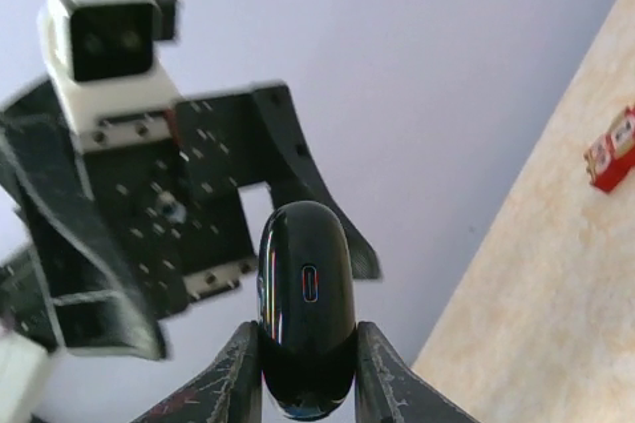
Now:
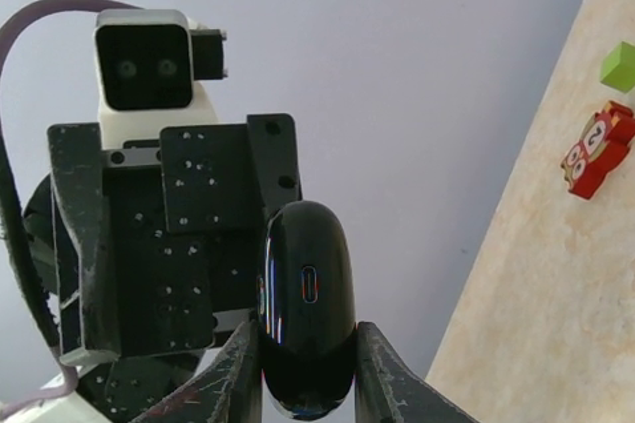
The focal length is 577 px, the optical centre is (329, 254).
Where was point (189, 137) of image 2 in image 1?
moved
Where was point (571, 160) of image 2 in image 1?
[596, 152]
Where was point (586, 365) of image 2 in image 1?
[589, 358]
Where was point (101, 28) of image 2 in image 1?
moved
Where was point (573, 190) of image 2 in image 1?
[594, 183]
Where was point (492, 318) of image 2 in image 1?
[495, 300]
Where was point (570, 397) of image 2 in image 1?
[569, 387]
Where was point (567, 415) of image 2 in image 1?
[565, 404]
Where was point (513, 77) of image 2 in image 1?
[542, 59]
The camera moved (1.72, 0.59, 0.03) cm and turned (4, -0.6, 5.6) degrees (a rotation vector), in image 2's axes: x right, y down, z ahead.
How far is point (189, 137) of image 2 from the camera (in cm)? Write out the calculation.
Match in image 1: it moved, so can't triangulate
Depth: about 25.8 cm
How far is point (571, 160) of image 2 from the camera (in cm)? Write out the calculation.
Match in image 1: (596, 152)
Lens distortion: small
Without the rotation = (596, 152) rotated by (-4, 0.6, -5.6) degrees = (591, 167)
Disparity in x = 591 - 571 = 20 px
Pixels from centre = 591 - 329 = 262 px
Depth = (focal length * move right - pixels from centre * move ahead) / disparity = (577 * 1.72 - 262 * 0.03) / 20 = (992.44 - 7.86) / 20 = 984.58 / 20 = 49.2 cm
